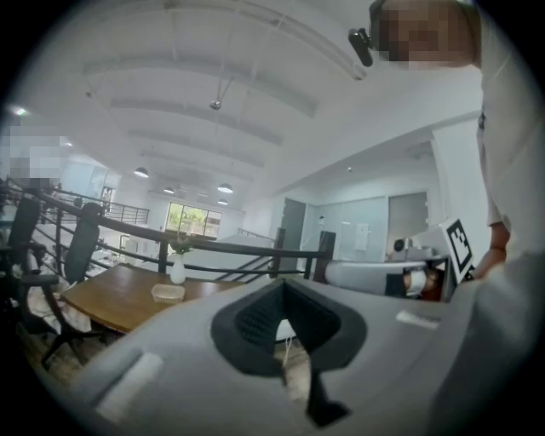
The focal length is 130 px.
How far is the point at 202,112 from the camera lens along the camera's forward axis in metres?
2.64

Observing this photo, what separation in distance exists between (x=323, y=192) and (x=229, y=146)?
3.76m

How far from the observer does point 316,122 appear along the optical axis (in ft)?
7.03

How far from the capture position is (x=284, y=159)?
3180 mm

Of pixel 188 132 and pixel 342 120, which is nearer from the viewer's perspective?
pixel 342 120

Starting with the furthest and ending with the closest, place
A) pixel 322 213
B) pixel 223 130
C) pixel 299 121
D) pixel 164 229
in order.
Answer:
pixel 164 229 → pixel 322 213 → pixel 223 130 → pixel 299 121

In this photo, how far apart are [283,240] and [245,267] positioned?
1023mm

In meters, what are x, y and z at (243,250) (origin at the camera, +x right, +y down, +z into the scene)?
(-0.316, 0.321, 1.140)

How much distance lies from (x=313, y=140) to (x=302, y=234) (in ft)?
10.49

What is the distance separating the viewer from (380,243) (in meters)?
2.55

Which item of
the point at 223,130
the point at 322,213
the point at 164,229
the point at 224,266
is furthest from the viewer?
the point at 164,229

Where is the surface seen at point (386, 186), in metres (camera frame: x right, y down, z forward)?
(2.663, -0.743, 2.586)

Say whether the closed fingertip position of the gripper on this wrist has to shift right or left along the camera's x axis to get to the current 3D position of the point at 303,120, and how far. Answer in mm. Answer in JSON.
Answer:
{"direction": "right", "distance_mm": 595}

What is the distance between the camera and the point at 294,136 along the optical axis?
291.3 cm

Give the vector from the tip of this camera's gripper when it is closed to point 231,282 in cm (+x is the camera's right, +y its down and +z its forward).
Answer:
(-39.9, 49.9, 85.5)

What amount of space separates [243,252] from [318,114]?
9.152ft

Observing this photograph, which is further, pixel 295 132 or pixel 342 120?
pixel 295 132

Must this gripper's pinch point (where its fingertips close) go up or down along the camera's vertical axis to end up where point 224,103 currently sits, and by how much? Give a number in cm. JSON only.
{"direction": "up", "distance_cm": 278.1}

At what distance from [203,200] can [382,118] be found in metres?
7.91

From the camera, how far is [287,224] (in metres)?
4.38

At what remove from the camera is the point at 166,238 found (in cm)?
83.5

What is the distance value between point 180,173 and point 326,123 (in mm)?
7037

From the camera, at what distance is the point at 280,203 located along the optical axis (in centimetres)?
434.8

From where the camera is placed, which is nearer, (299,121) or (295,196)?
(299,121)

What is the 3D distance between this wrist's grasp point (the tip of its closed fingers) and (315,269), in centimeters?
170.8

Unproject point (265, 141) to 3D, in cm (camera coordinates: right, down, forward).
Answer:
(-41.0, -234.7, 371.1)

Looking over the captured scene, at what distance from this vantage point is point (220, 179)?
6.24 meters
